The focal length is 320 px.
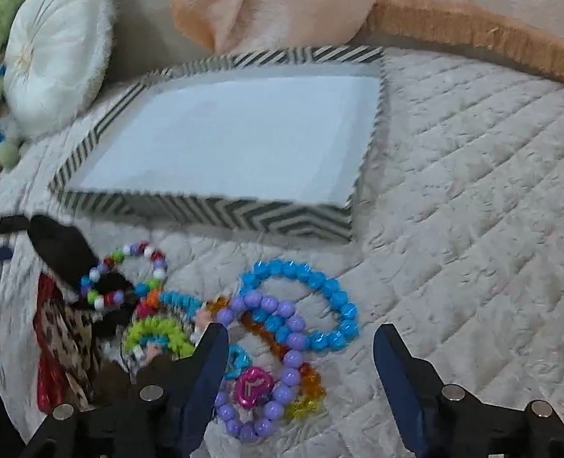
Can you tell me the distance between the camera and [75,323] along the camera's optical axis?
0.17 metres

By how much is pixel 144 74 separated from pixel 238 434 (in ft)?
2.25

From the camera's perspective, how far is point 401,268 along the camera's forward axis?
6.98 inches

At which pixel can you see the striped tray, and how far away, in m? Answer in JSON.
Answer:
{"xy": [211, 208], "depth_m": 0.203}

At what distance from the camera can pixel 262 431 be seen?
0.12m

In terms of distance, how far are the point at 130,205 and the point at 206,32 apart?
361 millimetres

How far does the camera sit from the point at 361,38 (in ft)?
1.19

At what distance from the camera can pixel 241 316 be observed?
0.17 meters

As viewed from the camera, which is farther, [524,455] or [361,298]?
[361,298]

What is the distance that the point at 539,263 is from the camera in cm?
15.2

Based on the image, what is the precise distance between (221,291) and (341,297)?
0.250ft

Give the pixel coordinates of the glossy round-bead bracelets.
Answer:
[293,313]

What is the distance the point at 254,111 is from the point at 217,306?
21.4 cm

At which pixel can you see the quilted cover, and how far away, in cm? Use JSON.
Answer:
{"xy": [524, 215], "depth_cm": 17.5}

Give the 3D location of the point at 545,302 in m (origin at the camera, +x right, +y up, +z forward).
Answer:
(0.157, -0.041, 0.136)

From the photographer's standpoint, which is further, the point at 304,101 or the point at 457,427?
the point at 304,101

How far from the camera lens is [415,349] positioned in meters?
0.15

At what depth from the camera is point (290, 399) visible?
13.1 cm

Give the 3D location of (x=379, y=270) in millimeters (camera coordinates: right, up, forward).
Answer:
(58, -24, 180)

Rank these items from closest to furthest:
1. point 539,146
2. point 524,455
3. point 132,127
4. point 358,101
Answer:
point 524,455 < point 539,146 < point 358,101 < point 132,127
